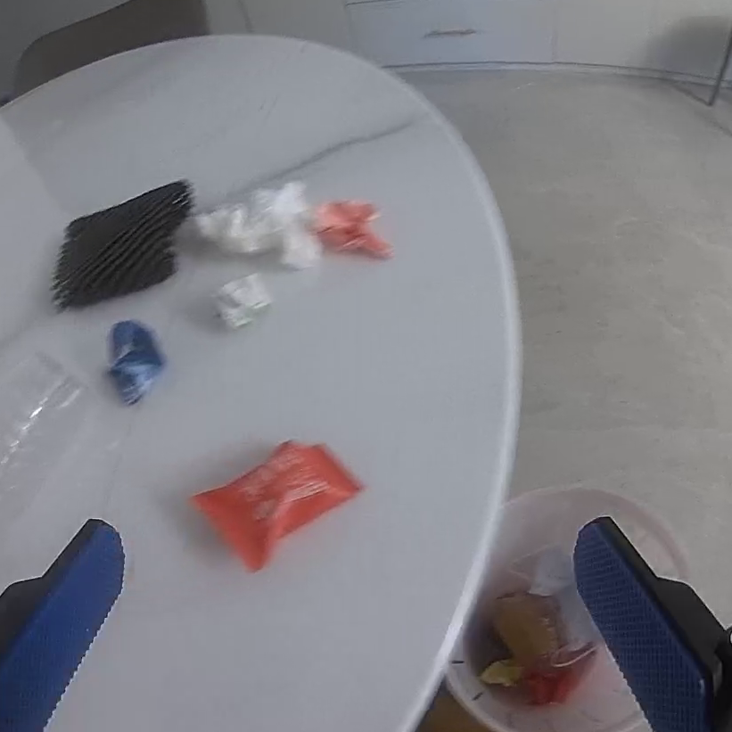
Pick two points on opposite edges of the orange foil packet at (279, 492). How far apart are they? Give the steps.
Physical span ≈ 7.7 cm
Edge pixels: (219, 538), (331, 453)
Apparent span = sqrt((331 - 219)^2 + (538 - 453)^2) = 141 px
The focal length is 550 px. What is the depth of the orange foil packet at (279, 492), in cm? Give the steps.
Depth = focal length * physical span / apparent span = 550 * 7.7 / 141 = 30.0 cm
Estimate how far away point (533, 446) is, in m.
1.075
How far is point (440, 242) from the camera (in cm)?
38.8
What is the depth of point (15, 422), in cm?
37.7
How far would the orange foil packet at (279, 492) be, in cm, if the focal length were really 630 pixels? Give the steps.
Depth = focal length * physical span / apparent span = 630 * 7.7 / 141 = 34.4 cm
